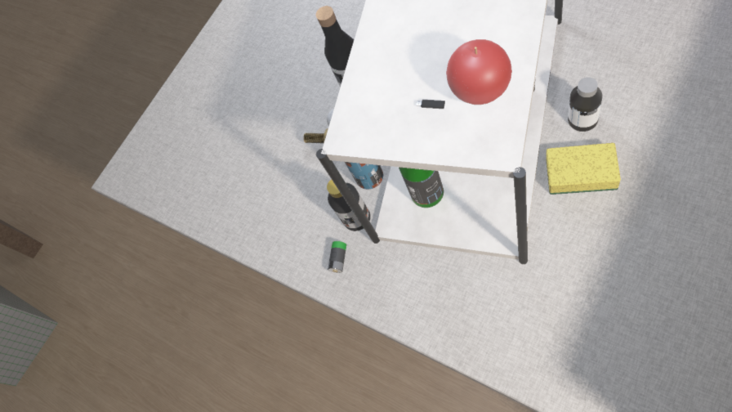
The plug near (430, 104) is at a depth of 76.3 centimeters.
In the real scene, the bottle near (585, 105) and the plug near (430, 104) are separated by 34.9 centimeters, point to point.
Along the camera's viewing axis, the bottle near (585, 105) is 97.7 centimeters out.
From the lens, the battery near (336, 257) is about 103.2 centimeters away.
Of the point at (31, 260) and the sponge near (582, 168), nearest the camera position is the sponge near (582, 168).
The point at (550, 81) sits 110.0 centimeters from the camera.
